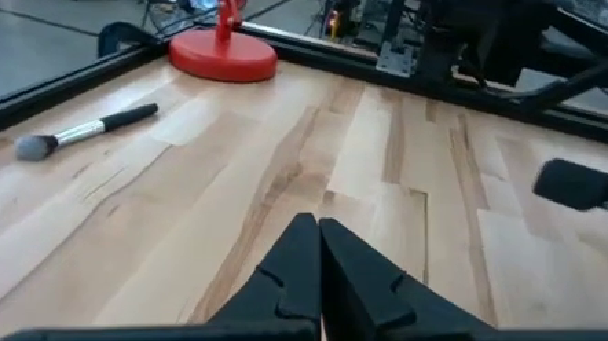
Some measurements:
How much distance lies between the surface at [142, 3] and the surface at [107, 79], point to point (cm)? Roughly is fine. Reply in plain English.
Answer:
Measured in 3D, the distance from the surface at [142, 3] to the surface at [107, 79] is 380 cm.
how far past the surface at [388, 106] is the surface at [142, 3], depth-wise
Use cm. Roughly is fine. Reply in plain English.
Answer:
Compared with the surface at [388, 106], the surface at [142, 3] is farther from the lens by 324 cm.
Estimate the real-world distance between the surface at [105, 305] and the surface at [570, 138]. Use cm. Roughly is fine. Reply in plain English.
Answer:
The distance separating the surface at [105, 305] and the surface at [570, 138] is roughly 61 cm.
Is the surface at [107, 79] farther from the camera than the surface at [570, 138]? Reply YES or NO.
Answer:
NO
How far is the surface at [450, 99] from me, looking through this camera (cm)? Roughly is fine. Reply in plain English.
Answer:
The depth at the surface at [450, 99] is 65 cm.
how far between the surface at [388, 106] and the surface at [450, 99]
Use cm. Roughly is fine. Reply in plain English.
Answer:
The actual distance between the surface at [388, 106] and the surface at [450, 99] is close to 12 cm.
